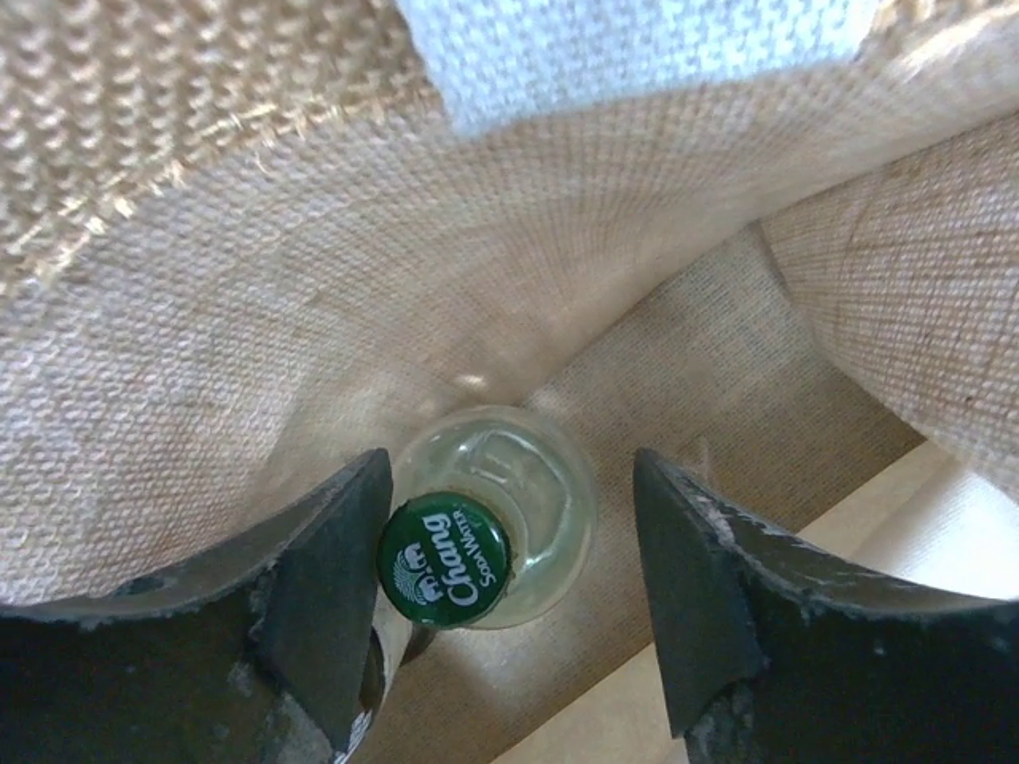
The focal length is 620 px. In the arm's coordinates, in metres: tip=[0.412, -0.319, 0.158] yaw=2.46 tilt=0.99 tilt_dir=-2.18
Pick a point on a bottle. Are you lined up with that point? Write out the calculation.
Bottle: at (489, 532)
Spot straight below the gripper: (547, 454)
Offset right in the picture ≈ 0.001 m
Offset up in the picture ≈ -0.012 m
Picture right, in the arm's axes = (cos(yaw), sin(yaw)) = (cos(2.46), sin(2.46)) = (-0.777, 0.630)
Picture up, in the arm's axes = (-sin(yaw), cos(yaw)) = (-0.630, -0.777)
Move = offset right × picture right + offset up × picture up = 0.001 × (-0.777, 0.630) + (-0.012) × (-0.630, -0.777) = (0.007, 0.010) m
New position = tip + move = (0.412, -0.319) + (0.007, 0.010) = (0.419, -0.309) m
Distance to move = √(0.007² + 0.010²) = 0.012 m
Lined up (within 0.02 m)? 0.012 < 0.02, so yes
